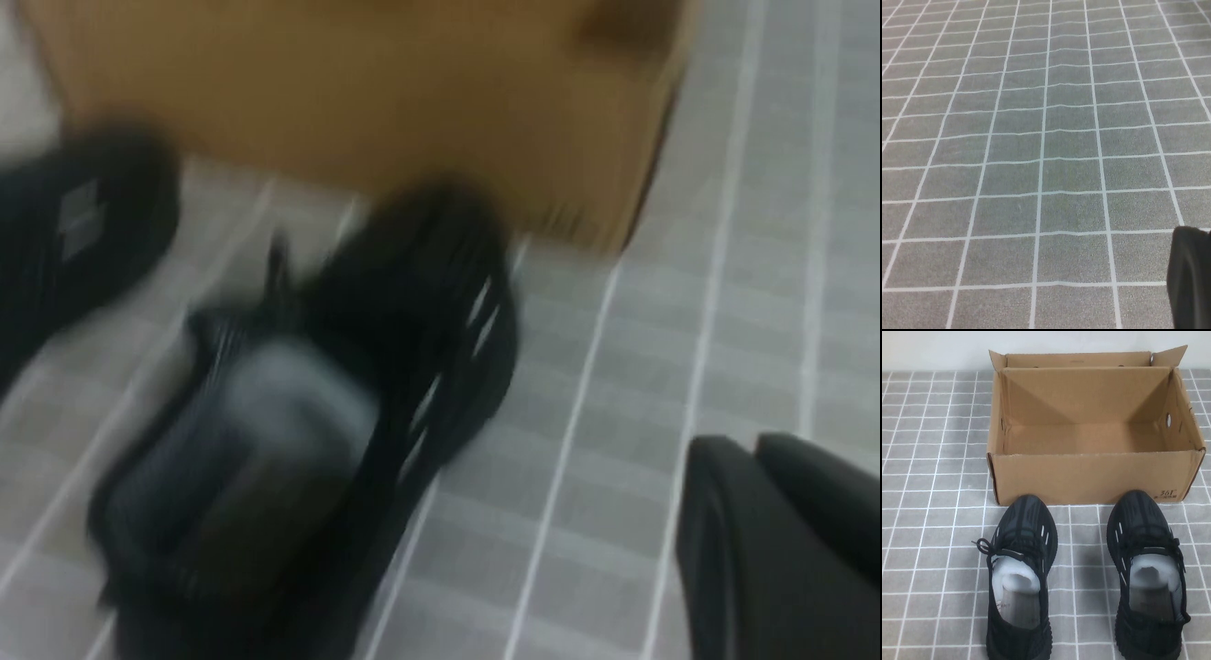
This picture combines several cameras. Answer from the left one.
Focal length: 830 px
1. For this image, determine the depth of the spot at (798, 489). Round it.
10 centimeters.
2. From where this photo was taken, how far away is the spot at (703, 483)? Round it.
11 centimeters.
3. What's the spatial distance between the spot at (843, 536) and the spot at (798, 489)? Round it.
1 centimeter.
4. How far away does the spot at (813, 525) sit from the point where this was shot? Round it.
9 centimeters.
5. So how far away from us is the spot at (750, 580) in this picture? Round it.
8 centimeters.
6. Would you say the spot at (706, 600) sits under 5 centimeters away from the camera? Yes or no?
No.
